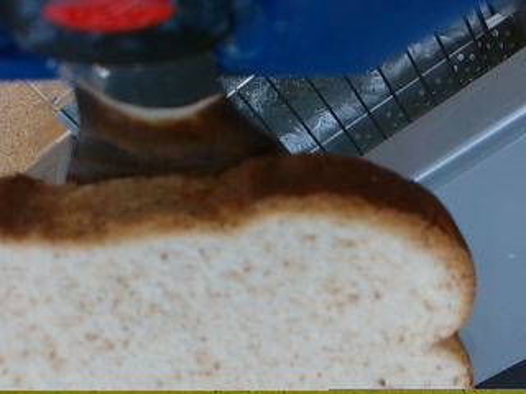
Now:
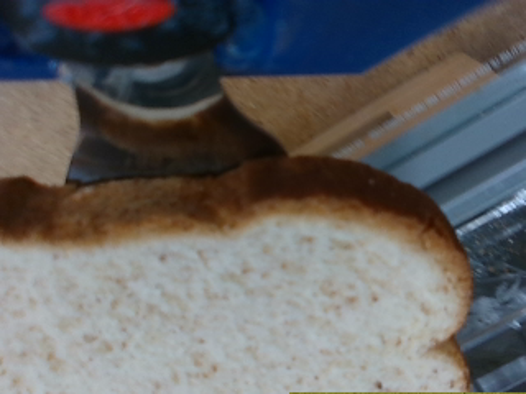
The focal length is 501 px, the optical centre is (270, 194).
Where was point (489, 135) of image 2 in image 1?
out of view
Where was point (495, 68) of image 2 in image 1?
out of view
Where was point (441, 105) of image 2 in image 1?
out of view
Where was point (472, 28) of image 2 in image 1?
out of view
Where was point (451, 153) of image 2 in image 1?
out of view
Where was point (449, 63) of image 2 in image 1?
out of view
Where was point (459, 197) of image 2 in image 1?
out of view
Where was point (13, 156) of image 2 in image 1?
out of view
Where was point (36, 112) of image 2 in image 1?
out of view
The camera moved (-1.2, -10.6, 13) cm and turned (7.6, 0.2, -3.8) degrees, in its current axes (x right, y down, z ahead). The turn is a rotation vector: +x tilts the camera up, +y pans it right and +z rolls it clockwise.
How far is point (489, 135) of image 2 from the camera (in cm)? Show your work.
Match in image 1: out of view, so can't triangulate
Estimated depth ~ 18.2 cm
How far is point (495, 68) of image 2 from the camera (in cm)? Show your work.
Match in image 1: out of view, so can't triangulate
Estimated depth ~ 17.5 cm
